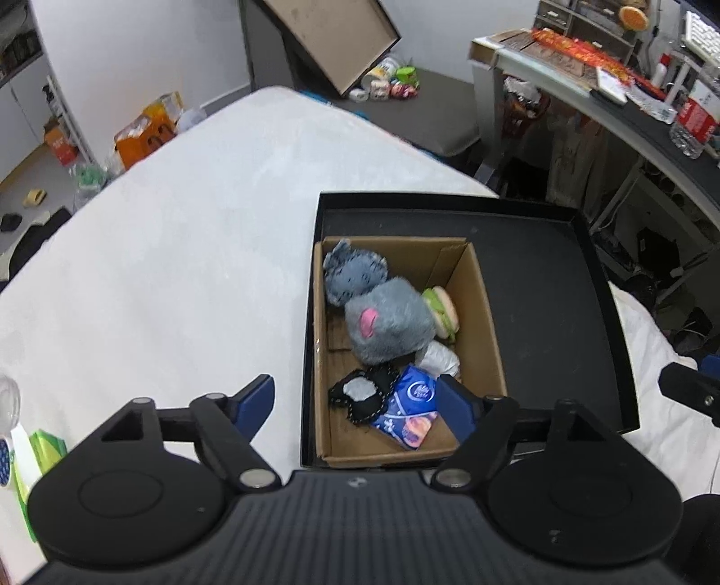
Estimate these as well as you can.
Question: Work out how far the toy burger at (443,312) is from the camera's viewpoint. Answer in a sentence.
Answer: In this image, the depth of the toy burger at (443,312) is roughly 33.2 centimetres.

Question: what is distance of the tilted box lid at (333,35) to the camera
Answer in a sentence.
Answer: Seen from the camera, the tilted box lid at (333,35) lies at a depth of 63.5 centimetres.

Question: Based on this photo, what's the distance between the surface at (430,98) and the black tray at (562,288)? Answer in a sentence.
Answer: Taking depth into account, the surface at (430,98) and the black tray at (562,288) are 60.8 centimetres apart.

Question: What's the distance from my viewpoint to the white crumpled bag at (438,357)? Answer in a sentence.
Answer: The photo places the white crumpled bag at (438,357) at a depth of 32.0 centimetres.

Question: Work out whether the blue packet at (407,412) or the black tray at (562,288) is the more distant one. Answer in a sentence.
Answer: Checking the blue packet at (407,412) against the black tray at (562,288), the farther from the camera turns out to be the black tray.

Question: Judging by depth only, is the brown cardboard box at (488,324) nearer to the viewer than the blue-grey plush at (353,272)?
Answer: yes

